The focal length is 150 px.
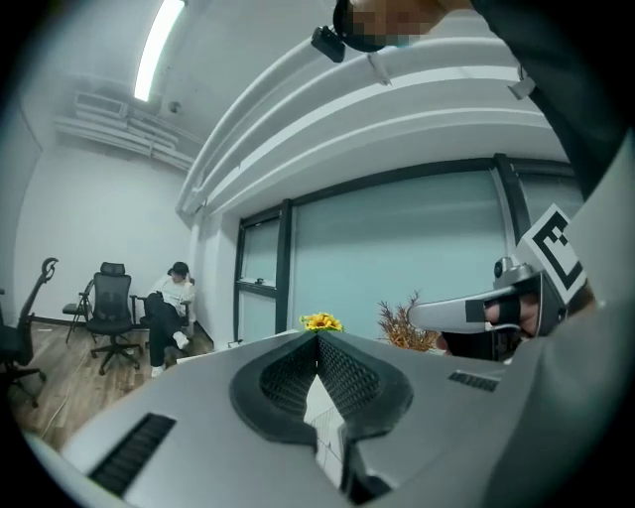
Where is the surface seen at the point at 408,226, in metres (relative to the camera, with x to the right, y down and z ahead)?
(0.571, -0.182, 0.840)

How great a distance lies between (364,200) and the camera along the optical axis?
1025 mm

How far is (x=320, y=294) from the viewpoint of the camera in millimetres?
1171

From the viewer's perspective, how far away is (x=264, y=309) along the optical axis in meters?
1.577

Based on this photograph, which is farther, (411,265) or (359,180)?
(359,180)

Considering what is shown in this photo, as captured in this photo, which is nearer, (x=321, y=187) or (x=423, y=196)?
(x=423, y=196)

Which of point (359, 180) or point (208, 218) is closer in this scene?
point (359, 180)

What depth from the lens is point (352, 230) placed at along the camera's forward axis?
3.486 feet

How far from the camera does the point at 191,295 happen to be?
1606 millimetres

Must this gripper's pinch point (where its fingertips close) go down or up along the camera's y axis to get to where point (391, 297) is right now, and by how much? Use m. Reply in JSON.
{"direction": "down", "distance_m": 0.207}

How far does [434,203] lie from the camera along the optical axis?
29.51 inches

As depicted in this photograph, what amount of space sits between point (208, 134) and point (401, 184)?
2.884 meters

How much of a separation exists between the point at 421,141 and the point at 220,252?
85.32 inches

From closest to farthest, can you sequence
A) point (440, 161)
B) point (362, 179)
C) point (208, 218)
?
point (440, 161), point (362, 179), point (208, 218)

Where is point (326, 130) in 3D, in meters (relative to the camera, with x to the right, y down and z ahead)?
(0.066, -0.825, 0.809)

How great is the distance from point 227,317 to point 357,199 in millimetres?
2081

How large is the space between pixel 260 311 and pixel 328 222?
4.133 ft

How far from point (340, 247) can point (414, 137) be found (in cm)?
83.4

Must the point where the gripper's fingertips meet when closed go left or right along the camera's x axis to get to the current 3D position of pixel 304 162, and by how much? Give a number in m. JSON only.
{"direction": "left", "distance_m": 0.097}

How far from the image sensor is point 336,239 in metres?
1.133

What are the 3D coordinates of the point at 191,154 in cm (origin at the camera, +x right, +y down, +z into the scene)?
(-212.2, -172.8, 179.2)

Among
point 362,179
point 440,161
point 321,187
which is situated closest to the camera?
point 440,161

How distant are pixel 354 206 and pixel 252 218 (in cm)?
130.1

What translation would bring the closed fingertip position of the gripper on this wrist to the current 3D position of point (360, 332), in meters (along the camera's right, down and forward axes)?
(0.294, 0.482, 0.834)

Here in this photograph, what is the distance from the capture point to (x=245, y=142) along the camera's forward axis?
87.3 cm

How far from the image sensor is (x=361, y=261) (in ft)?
3.287

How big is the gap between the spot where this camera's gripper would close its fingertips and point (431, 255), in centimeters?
92.0
